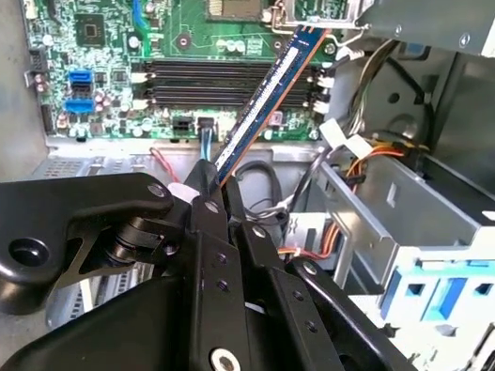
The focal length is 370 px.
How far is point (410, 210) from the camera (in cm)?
28.0
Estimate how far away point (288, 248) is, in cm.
33.5
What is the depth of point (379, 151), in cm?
30.7
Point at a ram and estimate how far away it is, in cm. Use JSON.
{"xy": [271, 90], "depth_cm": 13.8}
